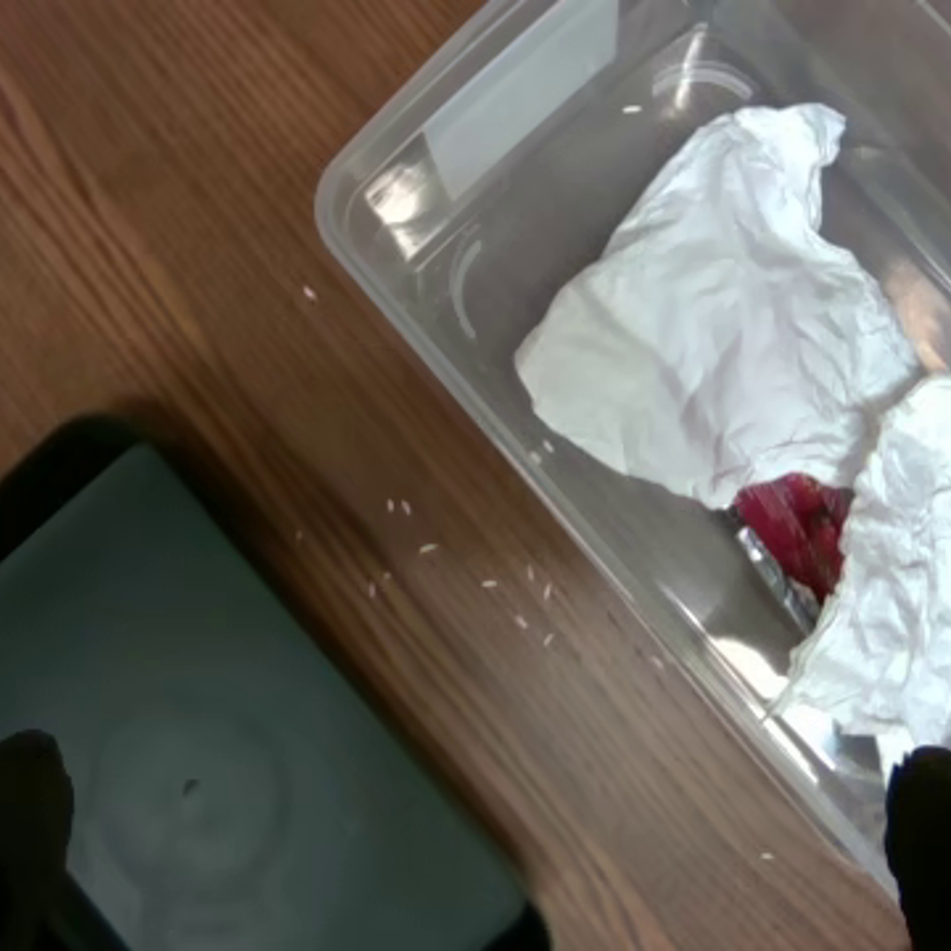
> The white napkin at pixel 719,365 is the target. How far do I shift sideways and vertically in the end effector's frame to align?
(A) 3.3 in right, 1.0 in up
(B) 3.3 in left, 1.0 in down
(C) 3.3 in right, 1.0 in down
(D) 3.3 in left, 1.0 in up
C
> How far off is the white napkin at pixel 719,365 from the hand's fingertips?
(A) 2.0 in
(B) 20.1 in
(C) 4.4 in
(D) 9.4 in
D
